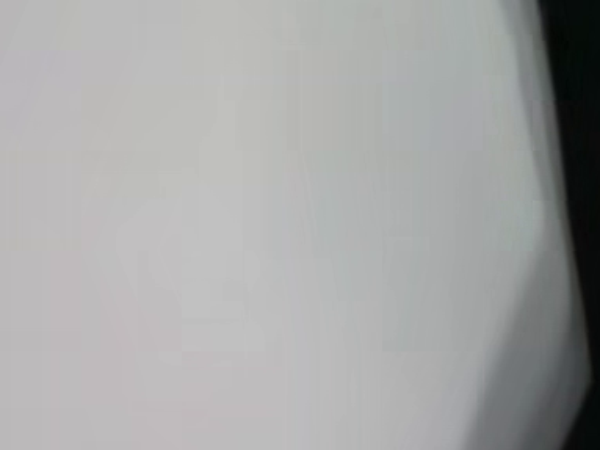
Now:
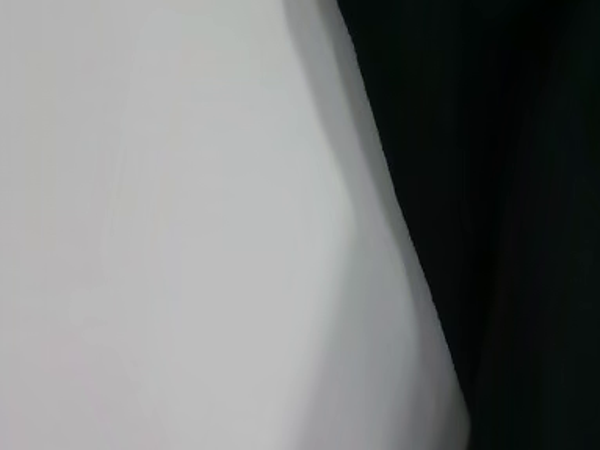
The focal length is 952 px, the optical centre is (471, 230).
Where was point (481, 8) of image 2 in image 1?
out of view
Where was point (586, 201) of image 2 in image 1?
out of view
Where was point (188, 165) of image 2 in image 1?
[442, 174]
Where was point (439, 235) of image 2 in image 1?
out of view
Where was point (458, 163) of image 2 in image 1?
out of view
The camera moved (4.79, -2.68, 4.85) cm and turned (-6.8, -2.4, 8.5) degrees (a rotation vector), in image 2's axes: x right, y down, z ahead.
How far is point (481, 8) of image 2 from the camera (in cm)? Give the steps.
Match in image 1: out of view, so can't triangulate
Estimated depth ≈ 19.7 cm
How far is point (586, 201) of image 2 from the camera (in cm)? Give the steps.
Match in image 1: out of view, so can't triangulate
Estimated depth ≈ 19.7 cm
